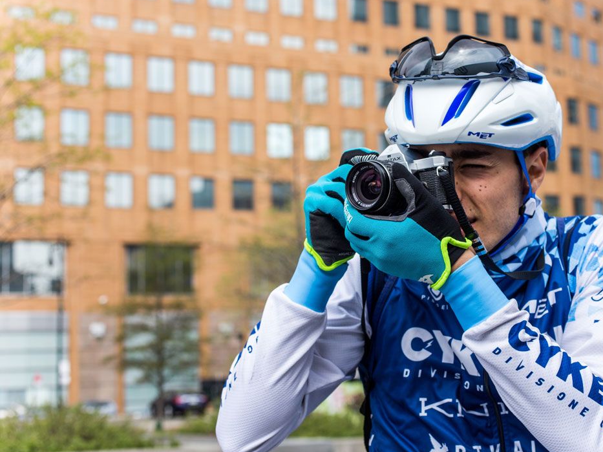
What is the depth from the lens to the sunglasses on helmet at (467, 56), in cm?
212.3
